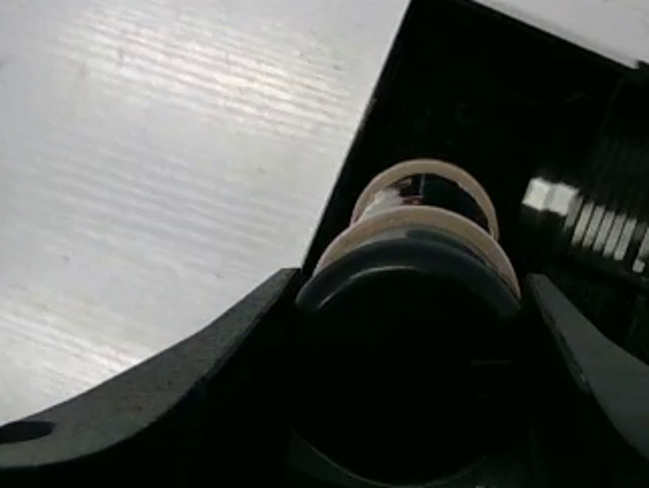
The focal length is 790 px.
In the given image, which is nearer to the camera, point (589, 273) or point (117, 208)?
point (589, 273)

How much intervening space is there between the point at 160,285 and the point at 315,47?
0.397 ft

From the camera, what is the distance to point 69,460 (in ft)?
0.215

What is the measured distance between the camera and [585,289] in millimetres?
314

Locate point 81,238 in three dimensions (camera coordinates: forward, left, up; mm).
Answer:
(351, 101, 3)

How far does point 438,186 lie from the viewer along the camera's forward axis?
0.641ft

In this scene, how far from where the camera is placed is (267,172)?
0.344 meters

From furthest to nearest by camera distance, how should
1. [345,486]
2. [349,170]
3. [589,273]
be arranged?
[345,486] → [589,273] → [349,170]

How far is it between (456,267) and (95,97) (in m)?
0.266

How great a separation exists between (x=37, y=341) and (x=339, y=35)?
0.182m

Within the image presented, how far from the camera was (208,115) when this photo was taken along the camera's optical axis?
0.345 m

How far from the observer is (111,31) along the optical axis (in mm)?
348

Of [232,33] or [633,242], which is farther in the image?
[232,33]

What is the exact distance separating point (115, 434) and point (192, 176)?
0.903 ft

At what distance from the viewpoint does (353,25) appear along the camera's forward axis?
340 millimetres

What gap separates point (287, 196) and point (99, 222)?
79 millimetres

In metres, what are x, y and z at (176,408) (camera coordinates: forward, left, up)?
(0.087, 0.015, -0.017)

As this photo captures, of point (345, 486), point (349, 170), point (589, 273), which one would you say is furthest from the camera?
point (345, 486)

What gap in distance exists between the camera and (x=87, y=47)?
0.349 m

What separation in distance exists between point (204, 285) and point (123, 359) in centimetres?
4.6

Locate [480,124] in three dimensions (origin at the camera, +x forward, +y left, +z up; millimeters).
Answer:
(331, -67, 51)

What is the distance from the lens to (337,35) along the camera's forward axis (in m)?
0.340
